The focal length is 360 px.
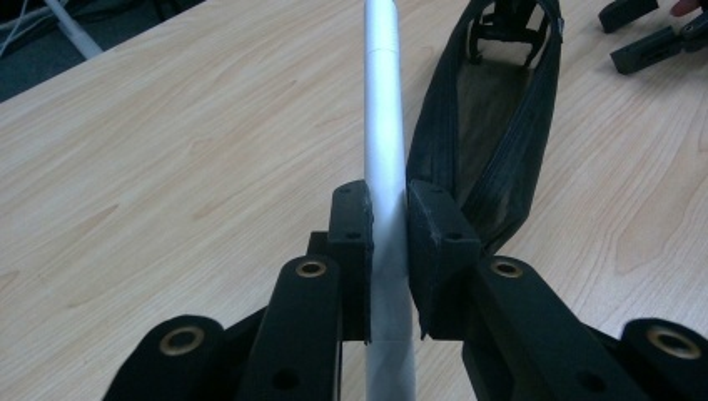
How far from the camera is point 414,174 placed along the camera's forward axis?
0.629ft

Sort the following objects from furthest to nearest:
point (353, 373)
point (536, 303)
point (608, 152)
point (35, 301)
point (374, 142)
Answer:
1. point (608, 152)
2. point (35, 301)
3. point (353, 373)
4. point (374, 142)
5. point (536, 303)

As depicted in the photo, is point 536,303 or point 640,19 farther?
point 640,19

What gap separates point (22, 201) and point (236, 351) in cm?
31.1

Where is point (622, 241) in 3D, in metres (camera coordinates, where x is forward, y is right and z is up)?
(0.223, 0.168, -0.026)

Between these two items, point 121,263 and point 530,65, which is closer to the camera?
point 121,263

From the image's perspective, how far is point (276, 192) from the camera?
0.260 meters

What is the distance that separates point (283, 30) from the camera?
36.8 centimetres

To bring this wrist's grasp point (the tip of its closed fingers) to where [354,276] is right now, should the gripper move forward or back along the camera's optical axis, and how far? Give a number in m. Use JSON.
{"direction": "back", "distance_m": 0.034}

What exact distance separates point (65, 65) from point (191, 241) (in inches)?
62.78

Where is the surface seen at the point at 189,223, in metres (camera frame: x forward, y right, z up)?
(0.252, -0.114, -0.016)

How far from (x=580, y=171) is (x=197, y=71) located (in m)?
0.337

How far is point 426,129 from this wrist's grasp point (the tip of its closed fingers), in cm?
10.2

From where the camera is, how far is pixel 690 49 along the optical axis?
0.270m

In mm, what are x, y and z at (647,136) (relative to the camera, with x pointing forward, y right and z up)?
(264, 217, 47)

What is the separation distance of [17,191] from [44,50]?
1.628 metres

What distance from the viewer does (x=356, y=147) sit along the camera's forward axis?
27.8 cm

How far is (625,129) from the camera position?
0.269 meters

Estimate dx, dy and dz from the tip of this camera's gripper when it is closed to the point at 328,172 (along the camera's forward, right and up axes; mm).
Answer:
(155, -28, 26)

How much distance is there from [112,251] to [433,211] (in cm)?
24.3

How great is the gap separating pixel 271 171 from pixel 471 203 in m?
0.152

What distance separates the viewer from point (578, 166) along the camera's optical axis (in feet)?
0.834

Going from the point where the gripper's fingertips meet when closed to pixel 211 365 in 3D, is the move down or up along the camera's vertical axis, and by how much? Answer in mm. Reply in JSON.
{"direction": "down", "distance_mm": 19}

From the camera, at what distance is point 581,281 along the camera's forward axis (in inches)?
8.32

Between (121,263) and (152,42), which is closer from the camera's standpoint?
(121,263)

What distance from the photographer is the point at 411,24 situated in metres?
0.360

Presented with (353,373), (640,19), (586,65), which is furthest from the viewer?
(640,19)
